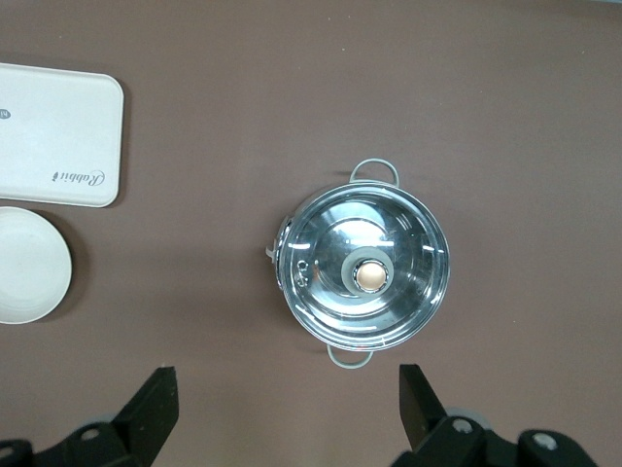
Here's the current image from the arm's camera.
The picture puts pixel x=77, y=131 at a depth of 62.9 centimetres.
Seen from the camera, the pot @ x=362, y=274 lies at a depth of 48.6 centimetres.
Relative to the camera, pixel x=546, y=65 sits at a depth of 64.7 centimetres.
